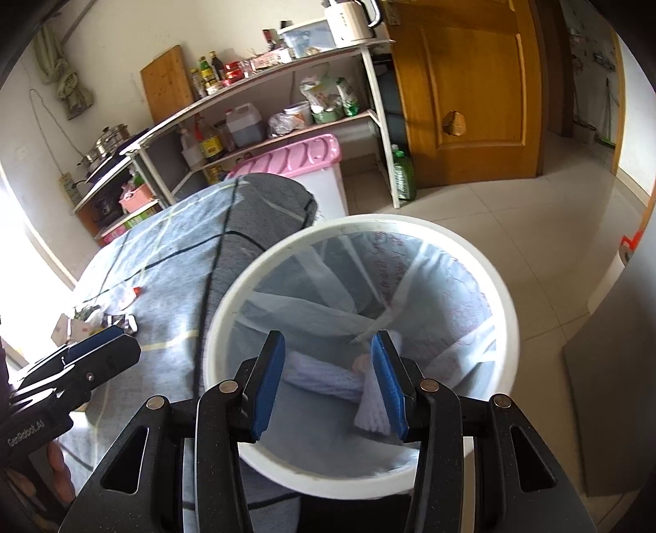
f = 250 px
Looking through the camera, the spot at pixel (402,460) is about 0.124 metres away.
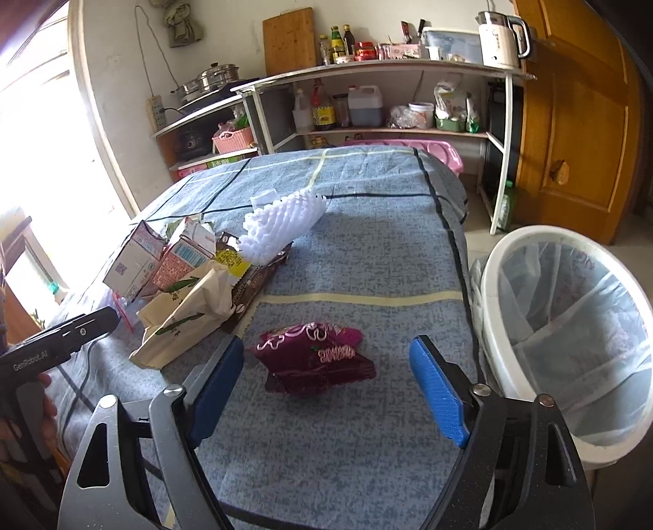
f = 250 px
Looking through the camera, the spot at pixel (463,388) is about 0.070 metres away.
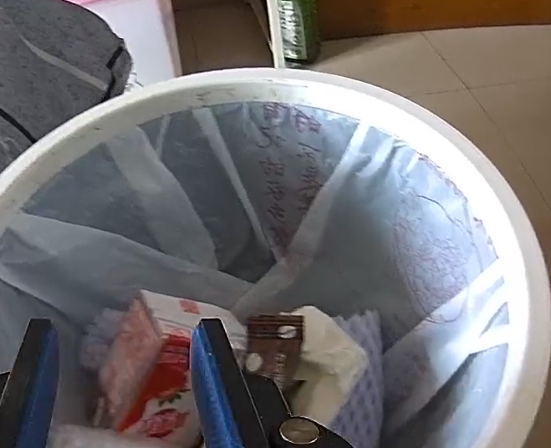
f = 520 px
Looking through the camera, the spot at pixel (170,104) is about 0.259 metres away.
